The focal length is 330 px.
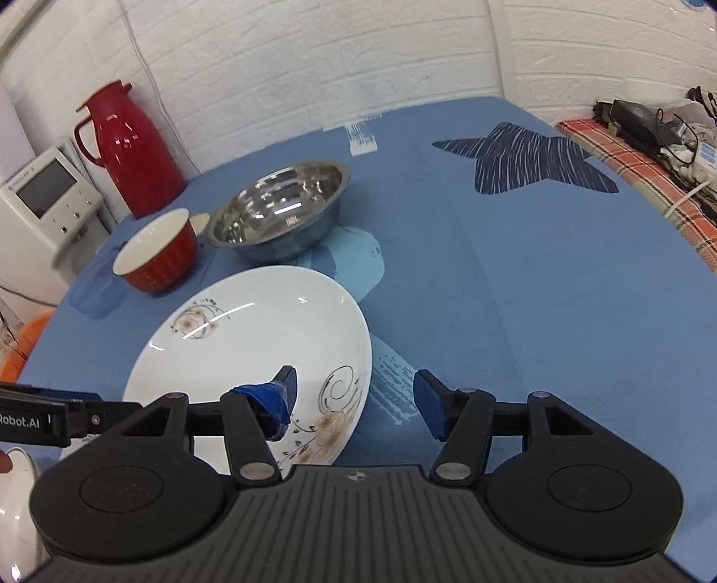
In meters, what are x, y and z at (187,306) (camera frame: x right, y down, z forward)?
(-0.134, 0.011, 0.239)

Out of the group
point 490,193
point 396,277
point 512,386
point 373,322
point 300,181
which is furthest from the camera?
point 300,181

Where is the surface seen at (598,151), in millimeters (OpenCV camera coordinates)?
(444, -262, 462)

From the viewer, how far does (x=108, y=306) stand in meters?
0.35

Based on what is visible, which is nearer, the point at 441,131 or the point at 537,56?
the point at 441,131

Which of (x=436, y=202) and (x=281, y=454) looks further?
(x=436, y=202)

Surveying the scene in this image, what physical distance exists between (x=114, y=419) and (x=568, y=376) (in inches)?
9.59

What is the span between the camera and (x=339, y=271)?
0.27 metres

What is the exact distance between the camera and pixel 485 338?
0.613 ft

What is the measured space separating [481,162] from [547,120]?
0.42m

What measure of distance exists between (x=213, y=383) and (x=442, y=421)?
0.573 feet

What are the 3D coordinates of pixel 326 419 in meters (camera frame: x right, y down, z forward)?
(-0.017, 0.067, 0.167)

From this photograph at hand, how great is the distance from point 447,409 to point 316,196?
0.27 metres

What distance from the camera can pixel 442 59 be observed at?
50.8 cm

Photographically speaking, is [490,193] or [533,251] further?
[490,193]

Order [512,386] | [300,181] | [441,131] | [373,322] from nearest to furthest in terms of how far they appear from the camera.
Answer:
1. [512,386]
2. [373,322]
3. [300,181]
4. [441,131]

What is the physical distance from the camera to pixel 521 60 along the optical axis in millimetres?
489

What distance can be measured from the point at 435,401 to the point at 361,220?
234 millimetres

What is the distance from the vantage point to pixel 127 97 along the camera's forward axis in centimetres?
45.8

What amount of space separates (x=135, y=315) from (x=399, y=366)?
300 millimetres

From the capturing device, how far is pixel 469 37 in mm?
470

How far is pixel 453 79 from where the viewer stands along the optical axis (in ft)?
1.75

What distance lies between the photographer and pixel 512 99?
54.7cm
